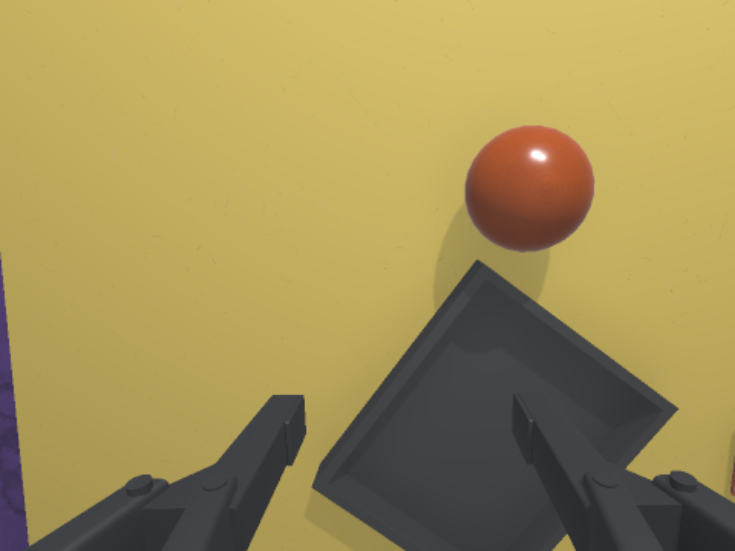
The forward offset of the spot at pixel <680, 86> from the gripper's fingertips along the approach axis is 164 mm.
The lateral and vertical move bringing the gripper in line with the ball is 61 mm to the right and 71 mm up.
The tray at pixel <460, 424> lies to the gripper's right.
The left-right offset of the spot at pixel <149, 453> with respect to the end effector is 192 mm to the left.
In the photo, the spot at pixel <92, 283> is found to the left of the gripper.
Relative to the gripper, the spot at pixel <680, 86> is on the right.
